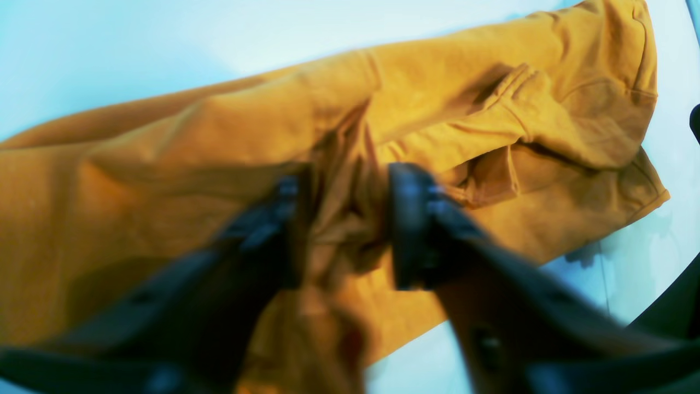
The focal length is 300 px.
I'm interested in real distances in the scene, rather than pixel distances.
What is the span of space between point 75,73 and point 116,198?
0.067m

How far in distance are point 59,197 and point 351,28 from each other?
0.152 m

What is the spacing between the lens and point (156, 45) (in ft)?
0.441

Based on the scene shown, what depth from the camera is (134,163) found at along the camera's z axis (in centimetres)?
10.1

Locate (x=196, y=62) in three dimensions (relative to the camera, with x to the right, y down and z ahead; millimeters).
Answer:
(-76, -66, 140)

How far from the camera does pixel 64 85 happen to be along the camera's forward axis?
0.123m

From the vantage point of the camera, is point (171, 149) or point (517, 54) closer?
point (171, 149)

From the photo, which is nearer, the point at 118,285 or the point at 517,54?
the point at 118,285

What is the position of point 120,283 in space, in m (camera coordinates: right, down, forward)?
(-0.087, 0.031, 0.109)

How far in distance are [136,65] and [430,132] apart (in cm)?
13.6

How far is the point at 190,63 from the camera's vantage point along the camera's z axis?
0.457 ft

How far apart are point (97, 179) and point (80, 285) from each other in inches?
1.53

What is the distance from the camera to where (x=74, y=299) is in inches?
4.11

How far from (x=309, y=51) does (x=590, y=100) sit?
179 mm

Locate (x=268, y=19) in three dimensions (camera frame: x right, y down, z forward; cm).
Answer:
(-4.5, -9.2, 15.1)

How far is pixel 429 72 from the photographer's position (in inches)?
5.86

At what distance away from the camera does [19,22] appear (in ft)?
0.376

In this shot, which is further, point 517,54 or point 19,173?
point 517,54

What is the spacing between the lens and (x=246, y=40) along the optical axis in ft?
0.485

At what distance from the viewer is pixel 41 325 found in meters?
0.102

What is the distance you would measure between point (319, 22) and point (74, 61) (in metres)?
0.112
